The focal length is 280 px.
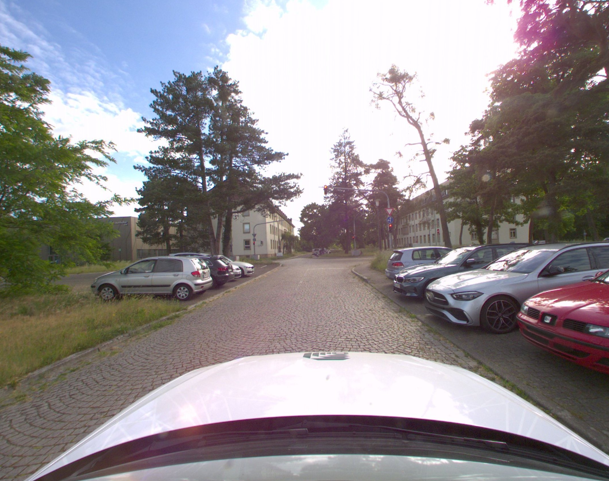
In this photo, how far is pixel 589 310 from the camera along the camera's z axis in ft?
9.26

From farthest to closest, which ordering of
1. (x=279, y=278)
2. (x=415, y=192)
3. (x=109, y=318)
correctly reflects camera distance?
(x=415, y=192) → (x=279, y=278) → (x=109, y=318)

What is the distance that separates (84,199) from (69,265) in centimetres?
316

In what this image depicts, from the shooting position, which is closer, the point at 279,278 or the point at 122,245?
the point at 279,278

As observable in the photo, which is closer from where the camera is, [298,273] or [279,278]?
[279,278]

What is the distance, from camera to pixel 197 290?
9.72 meters

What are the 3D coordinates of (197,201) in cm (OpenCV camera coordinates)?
(-931, -338, 2514)

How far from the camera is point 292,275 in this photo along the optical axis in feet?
57.1

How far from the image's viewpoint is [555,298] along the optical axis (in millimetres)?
3324

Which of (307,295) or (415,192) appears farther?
(415,192)

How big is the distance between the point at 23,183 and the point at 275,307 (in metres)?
7.56

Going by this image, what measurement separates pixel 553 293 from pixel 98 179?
14.0 metres

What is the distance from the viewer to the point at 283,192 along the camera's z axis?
28673 millimetres

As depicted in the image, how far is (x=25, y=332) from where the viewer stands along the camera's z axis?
20.1 ft

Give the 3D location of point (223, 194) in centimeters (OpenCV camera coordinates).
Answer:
(-775, -443, 2779)

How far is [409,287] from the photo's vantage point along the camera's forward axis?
741 cm

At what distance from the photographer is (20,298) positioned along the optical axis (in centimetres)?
872

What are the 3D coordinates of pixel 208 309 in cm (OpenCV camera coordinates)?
(-276, 198, 819)

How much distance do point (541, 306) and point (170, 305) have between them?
8439mm

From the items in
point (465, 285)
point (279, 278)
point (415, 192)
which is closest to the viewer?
point (465, 285)

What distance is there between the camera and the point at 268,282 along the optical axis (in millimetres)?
13937

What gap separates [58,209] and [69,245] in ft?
3.79

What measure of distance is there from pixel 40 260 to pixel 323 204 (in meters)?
49.0
